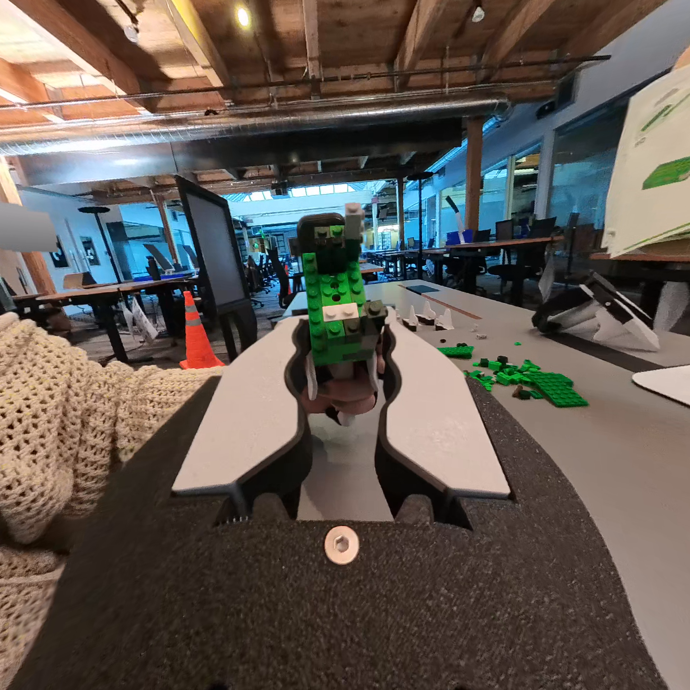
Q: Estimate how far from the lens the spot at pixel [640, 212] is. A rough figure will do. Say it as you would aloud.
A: thirty centimetres
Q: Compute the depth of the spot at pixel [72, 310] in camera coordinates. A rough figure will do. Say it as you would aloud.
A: four hundred eighty-six centimetres
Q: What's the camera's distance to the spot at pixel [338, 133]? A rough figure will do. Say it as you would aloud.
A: four hundred fifty-one centimetres
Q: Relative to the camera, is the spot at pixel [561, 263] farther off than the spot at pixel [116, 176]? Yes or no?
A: no
